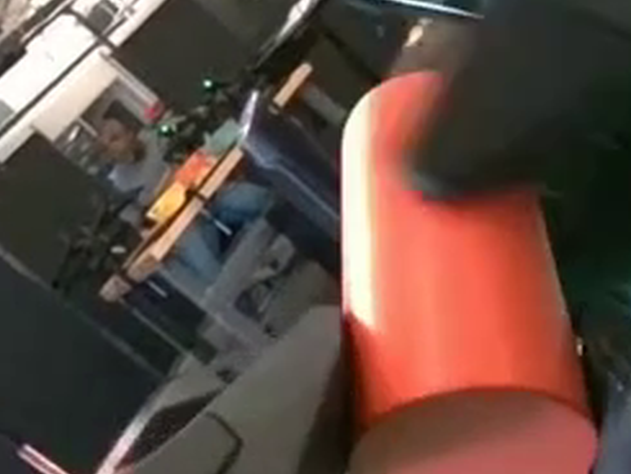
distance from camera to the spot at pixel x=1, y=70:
415 centimeters.
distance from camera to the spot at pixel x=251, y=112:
192 centimeters.
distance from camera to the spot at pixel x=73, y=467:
361 centimeters.
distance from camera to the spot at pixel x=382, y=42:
448 centimeters.
